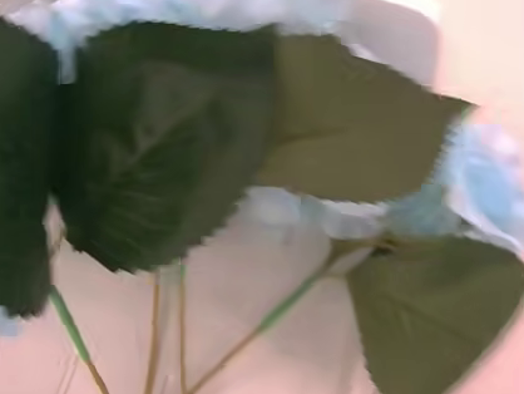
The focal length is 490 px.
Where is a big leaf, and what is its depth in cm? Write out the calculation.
Location: (419, 323)
Edges: (368, 363), (486, 244)
Apparent span = sqrt((486 - 368)**2 + (363 - 244)**2) = 168 px
Real span ~ 8.0 cm
Depth = focal length * real span / apparent span = 490 * 8.0 / 168 = 23.3 cm
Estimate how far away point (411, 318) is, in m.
0.222
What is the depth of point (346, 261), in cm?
33.8
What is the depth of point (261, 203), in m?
0.334
